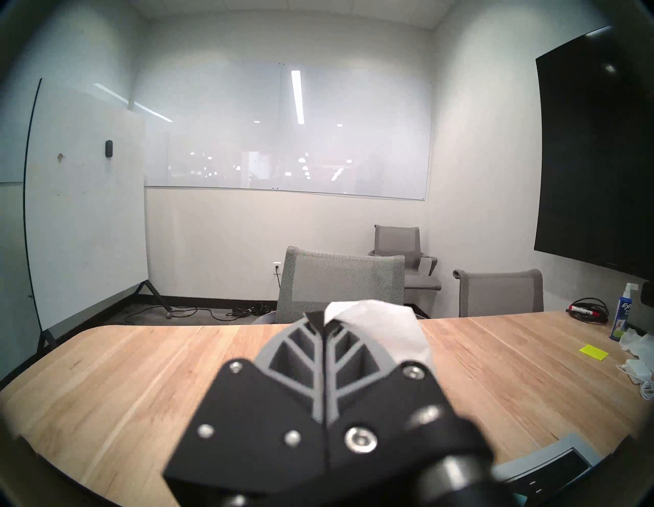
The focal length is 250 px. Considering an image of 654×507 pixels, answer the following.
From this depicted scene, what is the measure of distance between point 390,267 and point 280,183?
1674 mm

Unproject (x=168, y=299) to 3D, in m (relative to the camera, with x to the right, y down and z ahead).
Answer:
(-1.572, 0.471, 2.338)

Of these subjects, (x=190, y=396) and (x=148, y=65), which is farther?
(x=148, y=65)

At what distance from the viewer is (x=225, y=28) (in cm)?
199.3

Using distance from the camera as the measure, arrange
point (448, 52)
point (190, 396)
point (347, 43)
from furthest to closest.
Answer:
point (347, 43)
point (448, 52)
point (190, 396)

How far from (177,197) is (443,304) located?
2.562 m

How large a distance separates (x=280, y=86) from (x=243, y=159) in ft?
2.472

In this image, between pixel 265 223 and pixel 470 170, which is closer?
pixel 470 170

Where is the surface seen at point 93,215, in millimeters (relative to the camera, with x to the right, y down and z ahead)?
(-1631, -259, 1486)

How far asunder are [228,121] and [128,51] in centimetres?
127.4

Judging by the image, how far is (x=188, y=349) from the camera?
523mm

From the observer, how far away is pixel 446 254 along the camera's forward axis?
79.04 inches

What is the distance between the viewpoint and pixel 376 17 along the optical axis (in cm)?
205.5

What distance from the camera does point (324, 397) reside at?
2.85 inches

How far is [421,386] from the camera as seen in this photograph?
0.069 m

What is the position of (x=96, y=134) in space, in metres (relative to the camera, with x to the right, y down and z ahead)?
(-1.584, -0.813, 1.385)

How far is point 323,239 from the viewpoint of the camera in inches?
93.05

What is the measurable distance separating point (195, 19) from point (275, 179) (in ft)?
6.161

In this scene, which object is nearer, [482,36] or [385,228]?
[482,36]

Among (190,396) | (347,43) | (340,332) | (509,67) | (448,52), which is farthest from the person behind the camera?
(347,43)

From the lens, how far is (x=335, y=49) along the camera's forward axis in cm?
211.0

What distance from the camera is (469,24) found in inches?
59.13

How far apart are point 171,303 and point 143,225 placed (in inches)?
31.81
